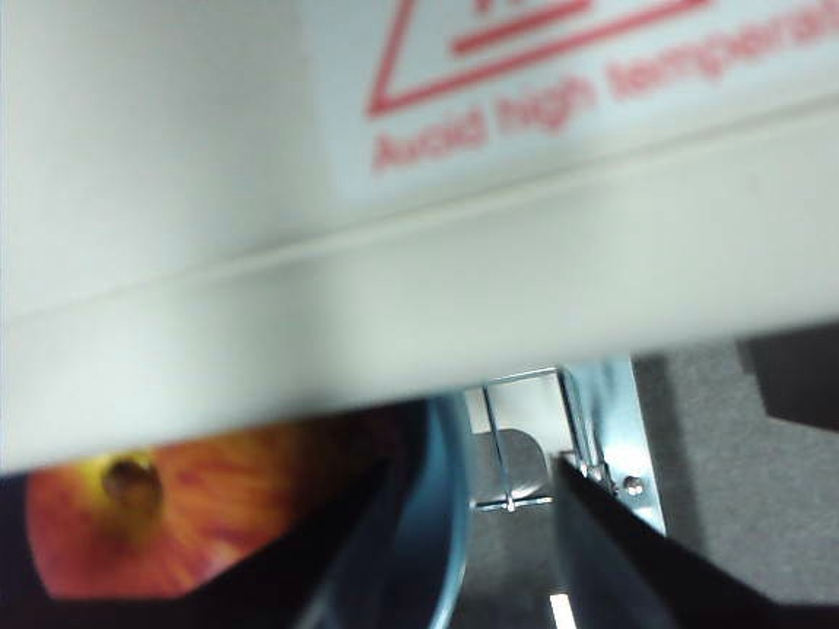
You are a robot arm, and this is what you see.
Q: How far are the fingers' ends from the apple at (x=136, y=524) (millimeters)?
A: Estimated at 64mm.
